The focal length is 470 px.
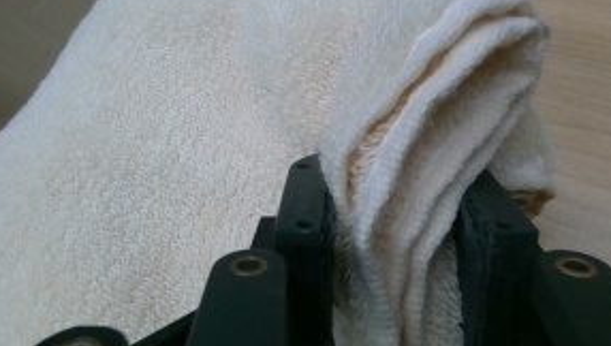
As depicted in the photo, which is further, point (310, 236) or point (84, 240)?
point (84, 240)

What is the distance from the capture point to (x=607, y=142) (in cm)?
13.0

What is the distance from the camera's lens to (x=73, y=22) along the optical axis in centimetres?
24.4

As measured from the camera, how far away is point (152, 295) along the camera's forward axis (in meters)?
0.10

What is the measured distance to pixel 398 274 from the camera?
7.4 cm

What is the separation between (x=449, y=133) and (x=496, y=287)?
0.083 feet

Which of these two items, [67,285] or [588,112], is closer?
[67,285]

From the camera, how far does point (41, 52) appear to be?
238mm

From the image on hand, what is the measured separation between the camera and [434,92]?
7.1 cm

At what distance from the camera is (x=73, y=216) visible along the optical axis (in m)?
0.11

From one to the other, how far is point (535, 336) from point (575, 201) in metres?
0.07

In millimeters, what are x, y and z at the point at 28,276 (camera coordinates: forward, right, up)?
(105, -59, -22)

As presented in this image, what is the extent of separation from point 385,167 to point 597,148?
0.09 m

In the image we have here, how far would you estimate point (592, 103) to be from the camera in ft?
0.45

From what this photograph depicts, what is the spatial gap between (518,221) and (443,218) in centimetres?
1.2

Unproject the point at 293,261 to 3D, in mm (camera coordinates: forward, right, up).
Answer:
(73, -2, -14)

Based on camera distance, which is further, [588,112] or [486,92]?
[588,112]

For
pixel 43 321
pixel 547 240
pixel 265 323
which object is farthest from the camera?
pixel 547 240

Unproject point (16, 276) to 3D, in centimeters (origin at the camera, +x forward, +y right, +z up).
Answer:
(10.6, -6.3, -2.2)

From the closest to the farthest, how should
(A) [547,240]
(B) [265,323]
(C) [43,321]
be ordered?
(B) [265,323] → (C) [43,321] → (A) [547,240]

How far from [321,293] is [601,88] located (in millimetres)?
119

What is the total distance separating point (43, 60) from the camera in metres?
0.24

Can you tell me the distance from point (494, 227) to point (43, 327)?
9.1cm
